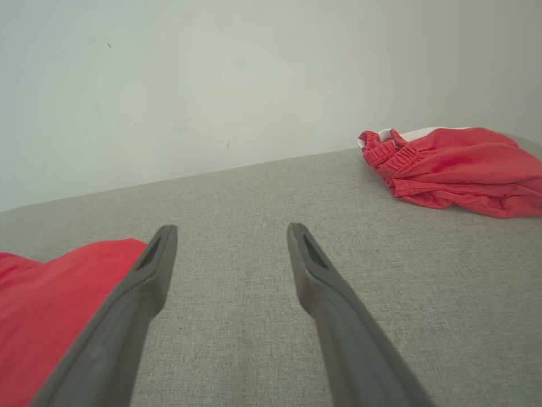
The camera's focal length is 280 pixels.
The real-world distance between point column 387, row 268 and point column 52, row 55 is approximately 727 millimetres.
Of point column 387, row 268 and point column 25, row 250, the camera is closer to point column 387, row 268.
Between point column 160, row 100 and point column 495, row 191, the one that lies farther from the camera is point column 160, row 100.
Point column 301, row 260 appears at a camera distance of 92 millimetres.
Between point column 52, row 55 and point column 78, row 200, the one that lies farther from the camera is point column 52, row 55.
